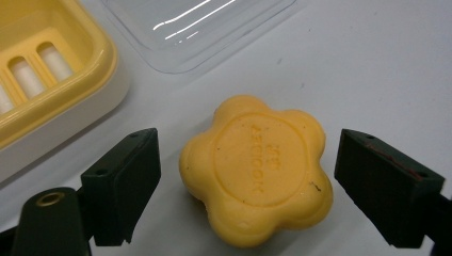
The flower-shaped yellow soap bar sits, compared with the yellow soap dish seen at (65, 83), to the right in the photo.
The way the flower-shaped yellow soap bar must go, vertically in the frame, to land at the yellow soap dish seen at (65, 83) is up.
